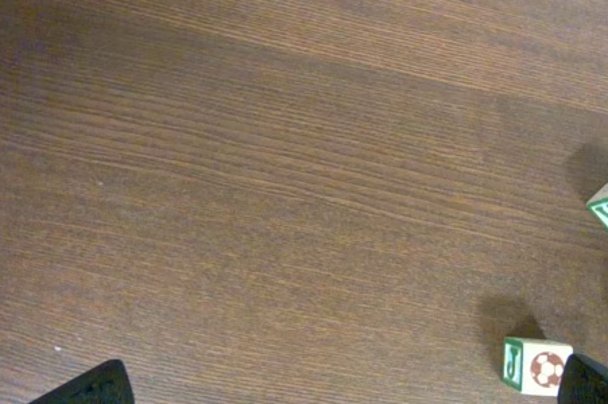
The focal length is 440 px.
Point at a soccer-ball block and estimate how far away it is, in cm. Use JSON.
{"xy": [534, 356], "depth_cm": 25.9}
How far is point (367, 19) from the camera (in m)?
0.317
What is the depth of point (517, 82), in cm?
31.6
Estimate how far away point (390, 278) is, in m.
0.292
